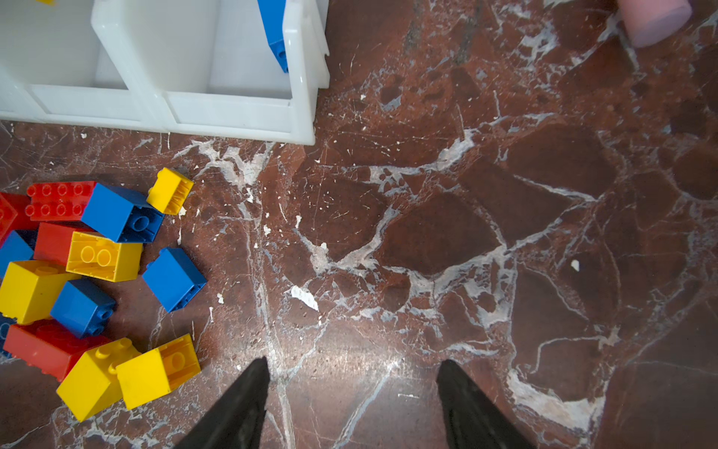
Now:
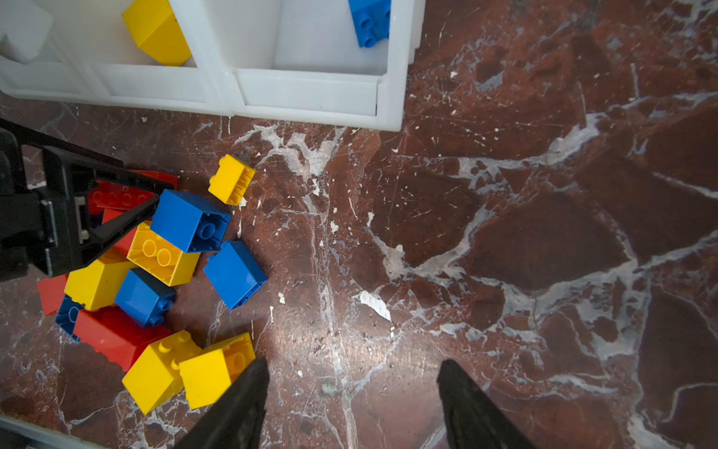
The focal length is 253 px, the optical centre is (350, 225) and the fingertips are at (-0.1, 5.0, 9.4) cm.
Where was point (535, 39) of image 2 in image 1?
[424, 69]
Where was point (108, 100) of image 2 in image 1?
[44, 118]
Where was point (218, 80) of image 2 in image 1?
[148, 101]
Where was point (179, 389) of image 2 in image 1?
[119, 396]
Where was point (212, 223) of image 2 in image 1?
[146, 216]
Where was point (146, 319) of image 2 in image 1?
[84, 329]
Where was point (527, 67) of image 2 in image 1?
[419, 92]
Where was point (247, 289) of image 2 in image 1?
[186, 291]
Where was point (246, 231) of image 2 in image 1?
[186, 238]
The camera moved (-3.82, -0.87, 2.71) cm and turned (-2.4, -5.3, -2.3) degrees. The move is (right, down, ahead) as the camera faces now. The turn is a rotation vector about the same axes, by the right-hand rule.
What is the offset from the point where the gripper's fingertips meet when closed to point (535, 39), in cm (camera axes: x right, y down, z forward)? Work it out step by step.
In image 1: (424, 69)
Lens distortion: small
With the camera's turn undone = (424, 69) rotated by (2.4, 5.3, 2.3) degrees = (460, 52)
Parallax in x = 460 − 535 = -75 px
Pixels from centre = 460 − 350 = 110 px
Depth = (focal length × move right − pixels from centre × move ahead) / parallax = (253 × (-3.82) − 110 × 2.71) / (-75) = (-966.46 − 298.1) / (-75) = -1264.56 / (-75) = 16.9 cm
Right of the camera ≈ 12.5 cm
Down from the camera ≈ -11.7 cm
Offset = (right, down, depth) − fingertips = (12.5, -11.7, 16.9) − (-0.1, 5.0, 9.4) = (12.6, -16.7, 7.5) cm
Would the fingertips close on that exact spot? no
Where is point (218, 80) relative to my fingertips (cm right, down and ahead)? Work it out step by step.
In image 1: (148, 101)
Lens distortion: small
With the camera's turn undone = (148, 101) rotated by (2.4, 5.3, 2.3) degrees = (185, 89)
Parallax in x = 185 − 218 = -33 px
Pixels from centre = 185 − 350 = -165 px
Depth = (focal length × move right − pixels from centre × move ahead) / parallax = (253 × (-3.82) − (-165) × 2.71) / (-33) = (-966.46 − (-447.15)) / (-33) = -519.31 / (-33) = 15.7 cm
Right of the camera ≈ -8.2 cm
Down from the camera ≈ -8.5 cm
Offset = (right, down, depth) − fingertips = (-8.2, -8.5, 15.7) − (-0.1, 5.0, 9.4) = (-8.1, -13.5, 6.3) cm
Would the fingertips close on that exact spot? no
